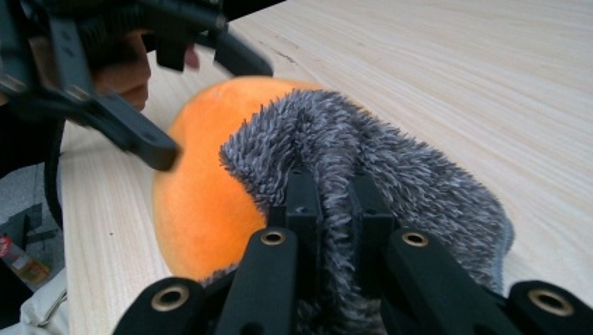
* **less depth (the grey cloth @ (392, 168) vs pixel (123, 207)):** The grey cloth @ (392, 168).
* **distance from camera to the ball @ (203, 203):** 111 mm.
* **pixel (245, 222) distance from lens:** 109 mm.
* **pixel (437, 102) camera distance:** 267 mm.
